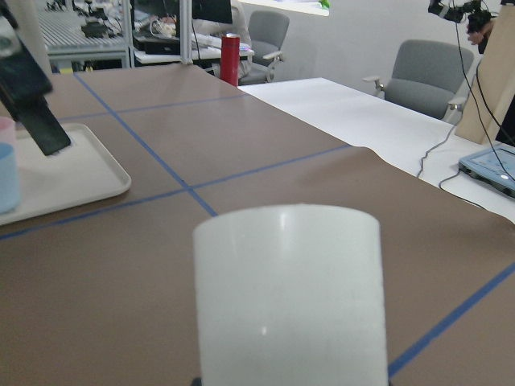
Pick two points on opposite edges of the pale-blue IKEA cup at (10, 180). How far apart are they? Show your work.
Real span: about 9.4 cm
Edges: (10, 144), (10, 210)
Apparent span = 210 - 144 = 66 px
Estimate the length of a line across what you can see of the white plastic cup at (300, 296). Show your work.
Real span: about 6.0 cm
Edges: (196, 301), (383, 293)
Apparent span = sqrt((383 - 196)^2 + (301 - 293)^2) = 187 px
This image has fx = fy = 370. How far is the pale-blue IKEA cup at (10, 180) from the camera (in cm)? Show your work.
Distance from the camera = focal length * real span / apparent span = 370 * 9.4 / 66 = 52.7 cm
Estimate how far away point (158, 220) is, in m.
0.534
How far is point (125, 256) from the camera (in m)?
0.467
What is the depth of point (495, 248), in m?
0.539
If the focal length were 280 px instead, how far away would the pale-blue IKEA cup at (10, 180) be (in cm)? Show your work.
Distance from the camera = focal length * real span / apparent span = 280 * 9.4 / 66 = 39.9 cm
